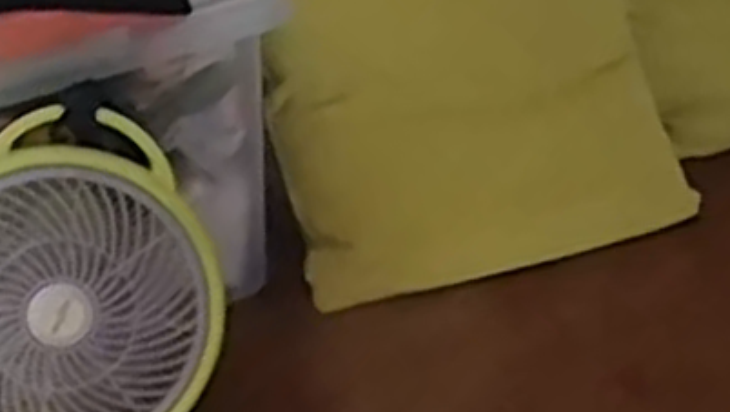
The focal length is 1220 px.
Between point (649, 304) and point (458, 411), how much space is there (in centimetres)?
23.3

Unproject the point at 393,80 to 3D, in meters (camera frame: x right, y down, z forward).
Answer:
(0.027, -0.117, 1.135)

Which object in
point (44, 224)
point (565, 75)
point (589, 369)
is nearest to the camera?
point (44, 224)

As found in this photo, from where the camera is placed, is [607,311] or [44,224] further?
[607,311]

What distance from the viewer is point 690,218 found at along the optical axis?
1.126 m

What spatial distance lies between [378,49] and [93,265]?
41.1 cm

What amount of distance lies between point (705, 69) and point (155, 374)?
2.260 ft

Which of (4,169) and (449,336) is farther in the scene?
(449,336)

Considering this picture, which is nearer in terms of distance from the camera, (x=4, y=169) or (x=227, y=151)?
(x=4, y=169)

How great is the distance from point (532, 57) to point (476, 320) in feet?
0.996

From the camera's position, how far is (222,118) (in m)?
0.971

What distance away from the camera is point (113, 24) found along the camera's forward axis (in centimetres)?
90.4

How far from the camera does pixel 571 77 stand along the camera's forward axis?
3.903 ft

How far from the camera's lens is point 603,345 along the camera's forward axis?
0.982 metres

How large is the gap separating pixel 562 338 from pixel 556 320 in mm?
30

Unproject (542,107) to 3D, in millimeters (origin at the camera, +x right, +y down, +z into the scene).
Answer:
(172, -95, 1175)

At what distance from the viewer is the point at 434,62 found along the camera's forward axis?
3.758 feet

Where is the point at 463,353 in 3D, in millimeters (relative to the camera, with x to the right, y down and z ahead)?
(78, 116, 959)

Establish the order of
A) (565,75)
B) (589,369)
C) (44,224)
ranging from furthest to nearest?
(565,75), (589,369), (44,224)

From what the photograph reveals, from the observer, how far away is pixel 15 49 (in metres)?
0.855

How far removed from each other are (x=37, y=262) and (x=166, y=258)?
82mm

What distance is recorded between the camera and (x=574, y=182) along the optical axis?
1.172 meters

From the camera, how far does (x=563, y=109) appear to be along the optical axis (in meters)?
1.176
